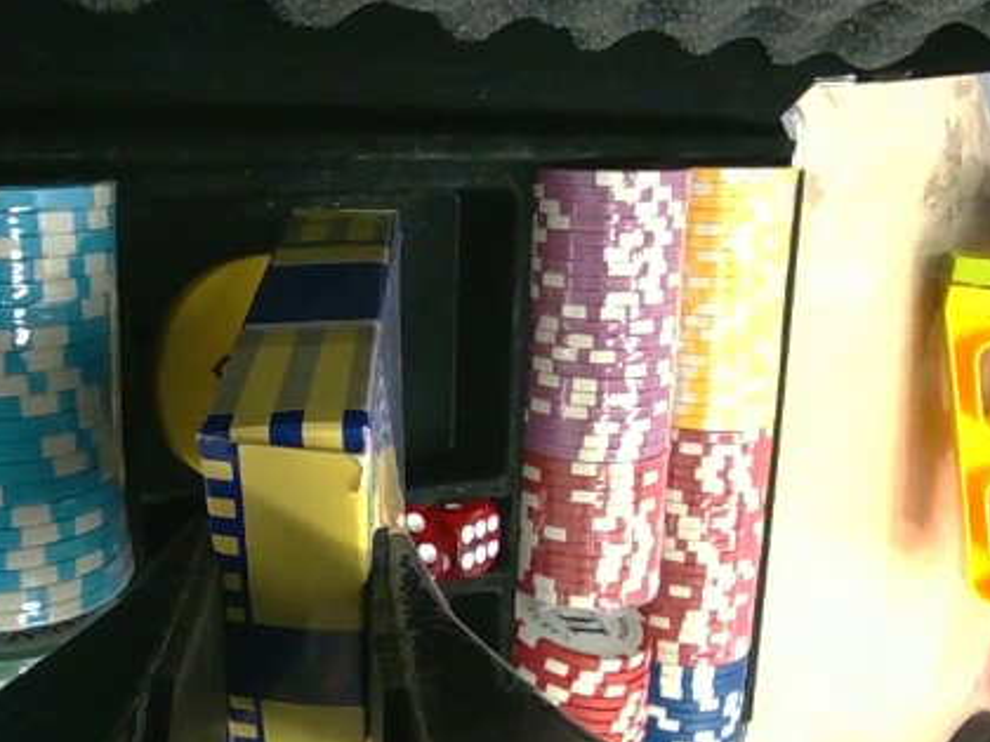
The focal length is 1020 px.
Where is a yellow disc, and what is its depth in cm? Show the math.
Position in the image: (189, 338)
Edges: (167, 442), (226, 263)
Apparent size = √((226 − 167)² + (442 − 263)²) = 188 px
Real size ≈ 3.4 cm
Depth = focal length × real size / apparent size = 1020 × 3.4 / 188 = 18.4 cm
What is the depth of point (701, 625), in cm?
27.4
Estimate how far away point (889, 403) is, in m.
0.406
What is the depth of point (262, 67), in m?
0.168
